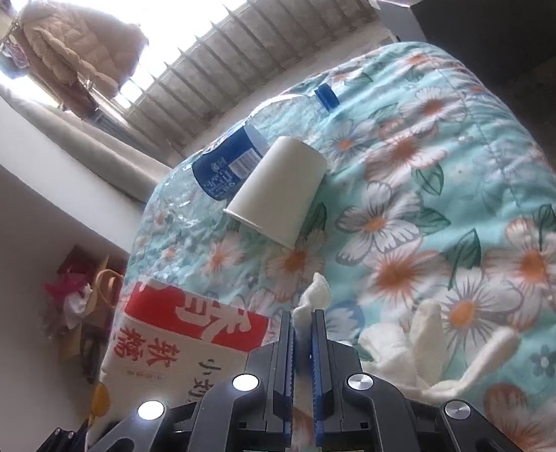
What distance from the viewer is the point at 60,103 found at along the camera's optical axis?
137.2 centimetres

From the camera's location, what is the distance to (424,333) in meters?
0.143

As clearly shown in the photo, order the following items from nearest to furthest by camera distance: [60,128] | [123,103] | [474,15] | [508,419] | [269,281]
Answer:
[508,419], [269,281], [474,15], [60,128], [123,103]

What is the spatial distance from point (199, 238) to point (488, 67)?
101.8 cm

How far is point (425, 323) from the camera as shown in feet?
0.475

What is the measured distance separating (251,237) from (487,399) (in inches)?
10.34

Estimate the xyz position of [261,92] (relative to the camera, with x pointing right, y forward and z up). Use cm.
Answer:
(-12.7, 203.6, 93.4)

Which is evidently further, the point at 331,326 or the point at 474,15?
the point at 474,15

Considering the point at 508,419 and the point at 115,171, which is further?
the point at 115,171

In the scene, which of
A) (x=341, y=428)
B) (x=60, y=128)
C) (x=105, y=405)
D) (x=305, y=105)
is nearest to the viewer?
(x=341, y=428)

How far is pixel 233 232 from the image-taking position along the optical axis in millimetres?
357

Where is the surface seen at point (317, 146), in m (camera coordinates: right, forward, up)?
(0.039, 0.304, 0.080)

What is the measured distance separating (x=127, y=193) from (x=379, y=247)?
1.401 metres

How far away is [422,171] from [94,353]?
1296 mm

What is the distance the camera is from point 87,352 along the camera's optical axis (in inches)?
39.59

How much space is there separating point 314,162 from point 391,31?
104.0cm

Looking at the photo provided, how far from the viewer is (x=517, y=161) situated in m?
0.165

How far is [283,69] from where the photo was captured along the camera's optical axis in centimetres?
203.6

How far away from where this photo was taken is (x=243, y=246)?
1.075 ft

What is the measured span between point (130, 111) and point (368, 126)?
2329 mm

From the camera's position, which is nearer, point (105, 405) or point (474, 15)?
point (105, 405)

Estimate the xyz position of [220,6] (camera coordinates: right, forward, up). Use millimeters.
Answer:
(-420, 1669, 1463)

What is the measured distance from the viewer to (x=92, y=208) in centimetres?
115.2
